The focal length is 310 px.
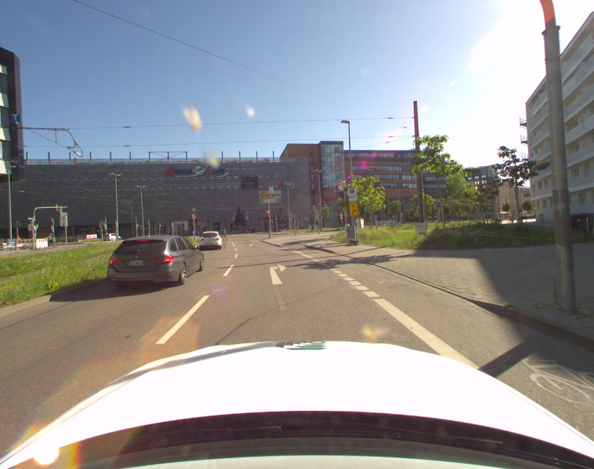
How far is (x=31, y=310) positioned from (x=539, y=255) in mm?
14080

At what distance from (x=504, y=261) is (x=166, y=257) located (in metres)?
9.83

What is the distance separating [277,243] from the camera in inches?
1144

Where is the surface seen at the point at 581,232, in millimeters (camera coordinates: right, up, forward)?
(13244, 115, 14349)

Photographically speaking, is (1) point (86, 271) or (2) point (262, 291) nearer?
(2) point (262, 291)

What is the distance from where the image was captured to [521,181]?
20324 millimetres

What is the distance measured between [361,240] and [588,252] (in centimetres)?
1315

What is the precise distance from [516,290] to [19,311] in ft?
32.0

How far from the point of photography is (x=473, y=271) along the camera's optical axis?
8.49 meters

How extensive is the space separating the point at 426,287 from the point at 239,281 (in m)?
4.91

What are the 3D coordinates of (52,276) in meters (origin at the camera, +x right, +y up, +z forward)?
(-6.50, -1.11, 8.23)

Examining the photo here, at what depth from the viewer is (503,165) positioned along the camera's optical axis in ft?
67.9

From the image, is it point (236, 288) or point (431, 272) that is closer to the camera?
point (236, 288)

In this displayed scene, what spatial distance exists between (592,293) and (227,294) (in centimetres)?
702

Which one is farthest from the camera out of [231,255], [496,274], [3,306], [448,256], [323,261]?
[231,255]

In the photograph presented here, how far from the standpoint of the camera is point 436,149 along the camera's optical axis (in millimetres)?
15682

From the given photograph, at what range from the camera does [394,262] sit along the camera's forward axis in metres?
11.5

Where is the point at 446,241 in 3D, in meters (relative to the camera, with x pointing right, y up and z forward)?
(7.49, -0.34, 15.47)

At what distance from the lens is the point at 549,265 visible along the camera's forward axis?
8.24m

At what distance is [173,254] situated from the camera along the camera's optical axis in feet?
26.5

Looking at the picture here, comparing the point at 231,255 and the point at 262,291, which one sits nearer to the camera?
the point at 262,291

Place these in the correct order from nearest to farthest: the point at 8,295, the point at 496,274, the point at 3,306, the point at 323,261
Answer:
the point at 3,306
the point at 8,295
the point at 496,274
the point at 323,261

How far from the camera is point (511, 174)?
2083cm
